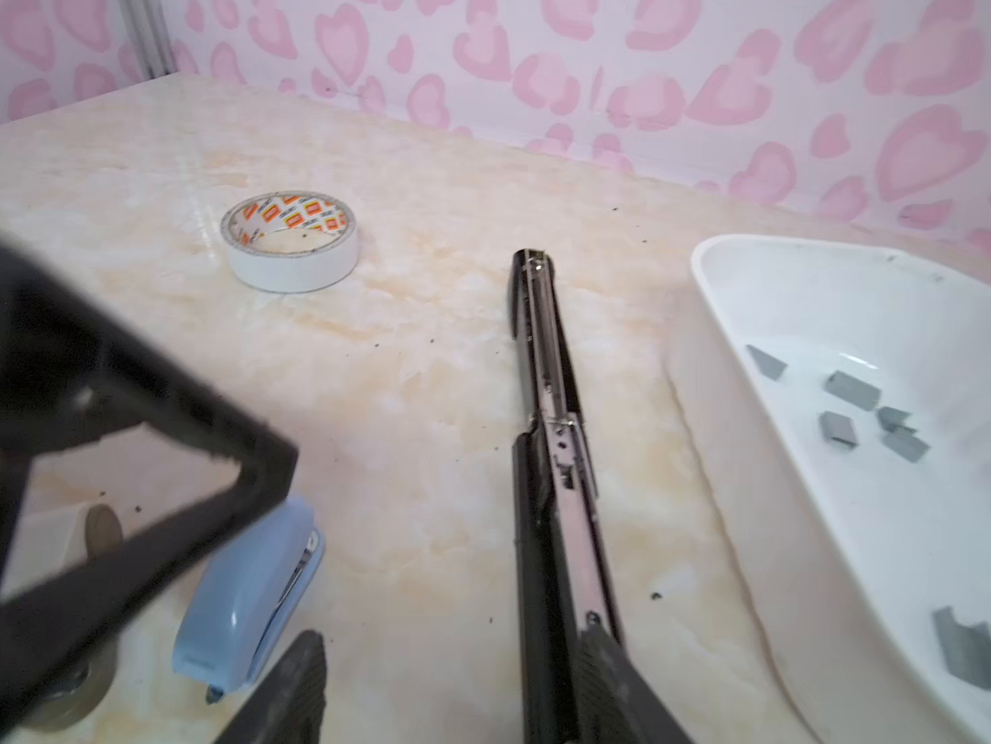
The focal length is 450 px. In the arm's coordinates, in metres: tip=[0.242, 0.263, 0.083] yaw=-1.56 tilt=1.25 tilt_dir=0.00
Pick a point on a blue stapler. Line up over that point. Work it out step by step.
Blue stapler: pixel (261, 569)
Spot straight below the gripper: (435, 734)
Offset right in the image ≈ -0.058 m
Offset up in the image ≈ 0.037 m
Image right, in the arm's axes = (cos(yaw), sin(yaw)) = (cos(-1.56), sin(-1.56)) = (0.011, -1.000)
Image up, in the arm's axes = (-sin(yaw), cos(yaw)) = (1.000, 0.011)
Move = offset right × image right + offset up × image up = -0.058 × (0.011, -1.000) + 0.037 × (1.000, 0.011) = (0.036, 0.058) m
Target = tip + move = (0.242, 0.263) + (0.036, 0.058) = (0.278, 0.321) m
Length of the move = √(0.036² + 0.058²) = 0.068 m
Lined up already (within 0.02 m)? 0.068 ≥ 0.02, so no
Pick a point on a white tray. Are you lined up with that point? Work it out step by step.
White tray: pixel (845, 569)
Spot straight below the gripper: (435, 734)
Offset right in the image ≈ 0.114 m
Offset up in the image ≈ 0.026 m
Image right, in the arm's axes = (cos(yaw), sin(yaw)) = (cos(-1.56), sin(-1.56)) = (0.011, -1.000)
Image up, in the arm's axes = (-sin(yaw), cos(yaw)) = (1.000, 0.011)
Move = offset right × image right + offset up × image up = 0.114 × (0.011, -1.000) + 0.026 × (1.000, 0.011) = (0.027, -0.114) m
Target = tip + move = (0.242, 0.263) + (0.027, -0.114) = (0.269, 0.149) m
Length of the move = √(0.027² + (-0.114)²) = 0.117 m
Lined up (within 0.02 m)? 0.117 ≥ 0.02, so no
